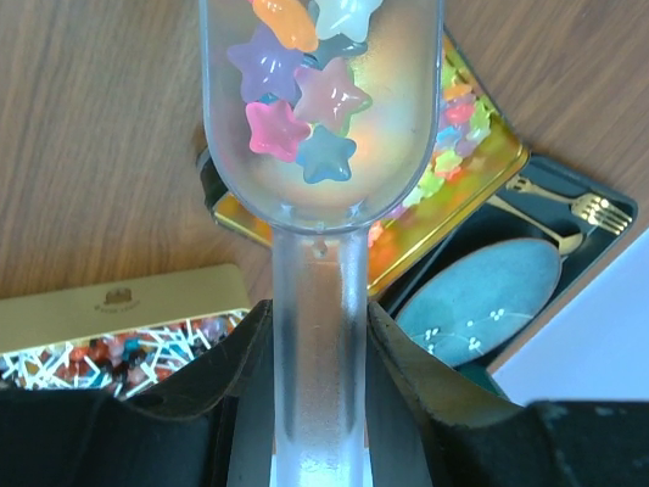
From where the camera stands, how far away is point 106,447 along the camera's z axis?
3.5cm

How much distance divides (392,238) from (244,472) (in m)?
0.35

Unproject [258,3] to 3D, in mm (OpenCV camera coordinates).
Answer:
(-15, -53, 106)

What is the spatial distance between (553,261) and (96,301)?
0.44 m

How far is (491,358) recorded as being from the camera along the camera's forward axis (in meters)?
0.62

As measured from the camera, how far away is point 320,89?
4.32 inches

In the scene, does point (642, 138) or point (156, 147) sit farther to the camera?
point (642, 138)

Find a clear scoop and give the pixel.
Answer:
(315, 314)

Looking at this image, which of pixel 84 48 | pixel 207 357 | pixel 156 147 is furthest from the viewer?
pixel 156 147

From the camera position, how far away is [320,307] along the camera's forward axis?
4.81 inches

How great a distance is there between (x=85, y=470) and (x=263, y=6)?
10.0 cm

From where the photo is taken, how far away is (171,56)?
27.0 cm

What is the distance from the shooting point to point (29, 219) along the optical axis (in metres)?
0.30

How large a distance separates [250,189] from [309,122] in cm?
2.1

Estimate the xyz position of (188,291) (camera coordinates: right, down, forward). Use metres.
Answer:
(-0.102, 0.036, 0.359)

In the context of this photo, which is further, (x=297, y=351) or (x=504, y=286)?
(x=504, y=286)

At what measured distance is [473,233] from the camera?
0.46m

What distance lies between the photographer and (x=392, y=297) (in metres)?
0.47
